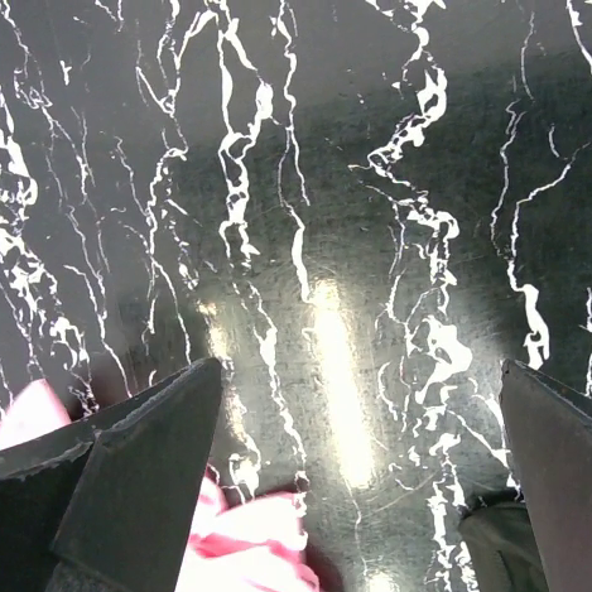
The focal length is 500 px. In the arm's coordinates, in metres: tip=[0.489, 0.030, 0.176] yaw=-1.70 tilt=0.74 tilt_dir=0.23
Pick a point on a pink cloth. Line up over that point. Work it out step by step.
Pink cloth: at (244, 554)
Where the gripper would land: (441, 293)
Offset right in the picture ≈ -0.148 m
Offset up in the picture ≈ -0.210 m
Picture right, in the arm's axes = (cos(yaw), sin(yaw)) = (cos(-1.70), sin(-1.70)) = (-0.129, -0.992)
Picture up, in the arm's axes = (-sin(yaw), cos(yaw)) = (0.992, -0.129)
Move = offset right × picture right + offset up × picture up = -0.148 × (-0.129, -0.992) + (-0.210) × (0.992, -0.129) = (-0.189, 0.174) m
Goal = tip + move = (0.489, 0.030) + (-0.189, 0.174) = (0.300, 0.204) m
Distance to move = √((-0.189)² + 0.174²) = 0.257 m
Lined up already (within 0.02 m)? 0.257 ≥ 0.02, so no
